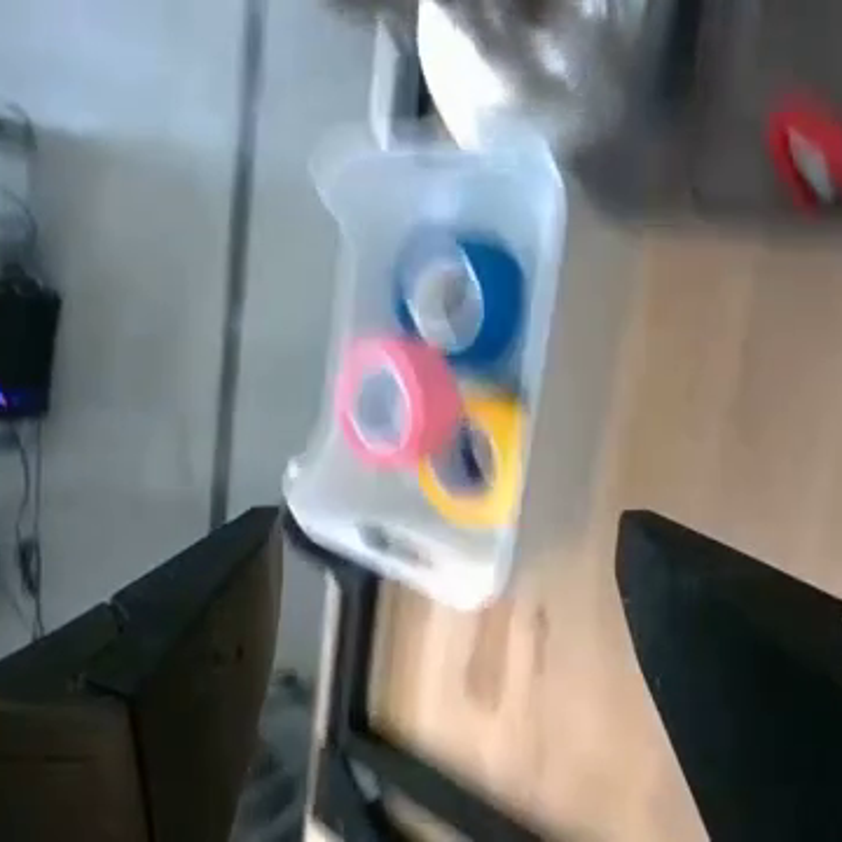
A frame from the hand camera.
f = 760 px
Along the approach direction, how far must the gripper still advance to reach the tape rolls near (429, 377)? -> 23.7 cm.
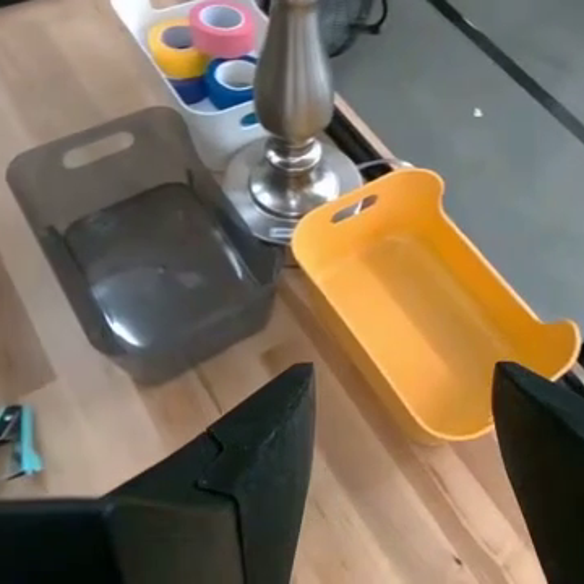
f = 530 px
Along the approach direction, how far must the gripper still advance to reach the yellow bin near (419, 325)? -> 31.7 cm.
